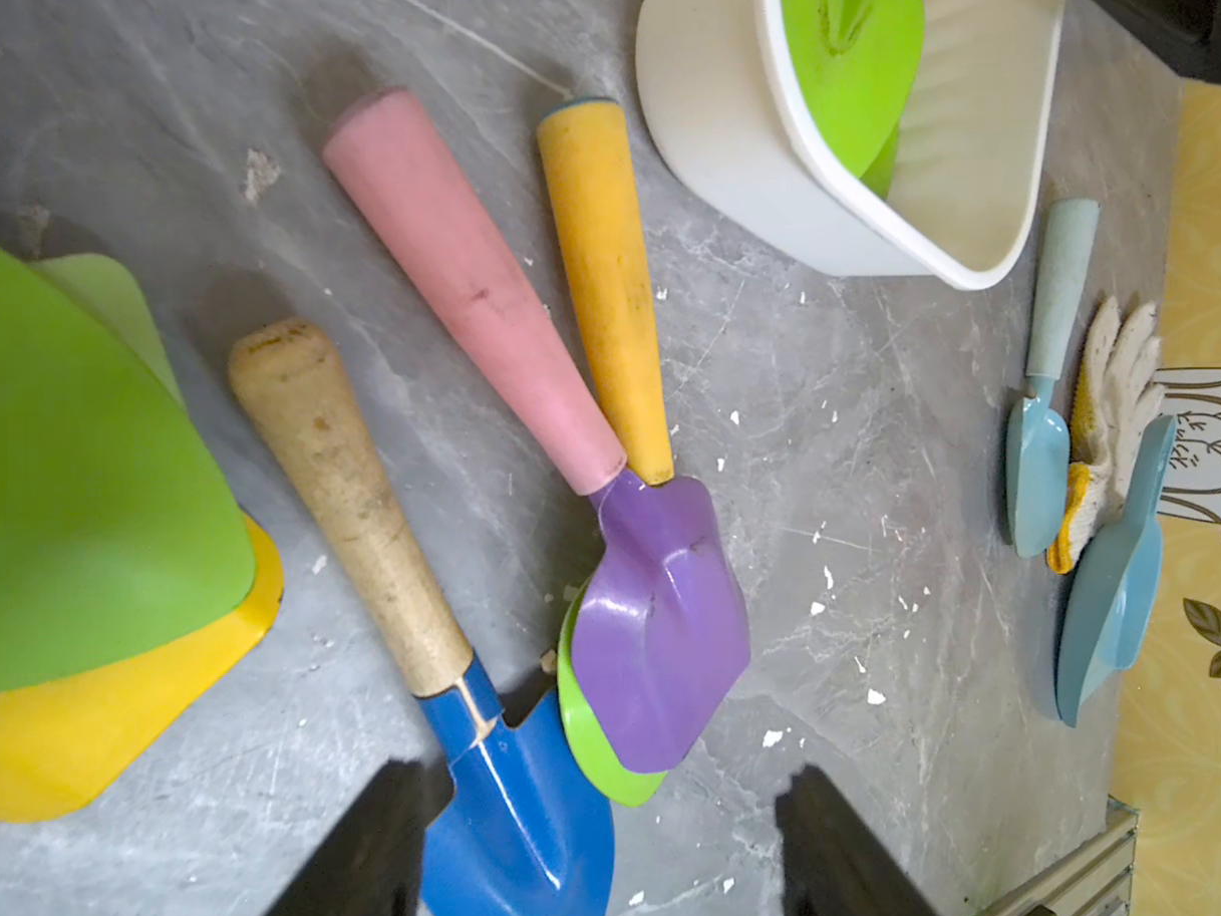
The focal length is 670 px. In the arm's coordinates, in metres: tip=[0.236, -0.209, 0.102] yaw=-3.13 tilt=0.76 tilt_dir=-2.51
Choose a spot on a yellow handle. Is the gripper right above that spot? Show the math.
Yellow handle: at (604, 277)
Going straight down, the gripper lands at: (377, 634)
Gap right in the picture ≈ 0.062 m
Gap up in the picture ≈ 0.082 m
Picture right, in the arm's axes = (cos(yaw), sin(yaw)) = (cos(-3.13), sin(-3.13)) = (-1.000, -0.012)
Picture up, in the arm's axes = (-sin(yaw), cos(yaw)) = (0.012, -1.000)
Move = gap right * picture right + gap up * picture up = 0.062 * (-1.000, -0.012) + 0.082 * (0.012, -1.000) = (-0.061, -0.083) m
Goal = tip + move = (0.236, -0.209) + (-0.061, -0.083) = (0.175, -0.292) m
Length of the move = sqrt((-0.061)^2 + (-0.083)^2) = 0.103 m
Lined up (within 0.02 m)? 0.103 >= 0.02, so no
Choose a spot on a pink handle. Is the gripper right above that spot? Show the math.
Pink handle: at (505, 319)
Going straight down, the gripper lands at: (377, 634)
Gap right in the picture ≈ 0.027 m
Gap up in the picture ≈ 0.070 m
Picture right, in the arm's axes = (cos(yaw), sin(yaw)) = (cos(-3.13), sin(-3.13)) = (-1.000, -0.012)
Picture up, in the arm's axes = (-sin(yaw), cos(yaw)) = (0.012, -1.000)
Move = gap right * picture right + gap up * picture up = 0.027 * (-1.000, -0.012) + 0.070 * (0.012, -1.000) = (-0.026, -0.070) m
Goal = tip + move = (0.236, -0.209) + (-0.026, -0.070) = (0.210, -0.279) m
Length of the move = sqrt((-0.026)^2 + (-0.070)^2) = 0.075 m
Lined up (within 0.02 m)? 0.075 >= 0.02, so no
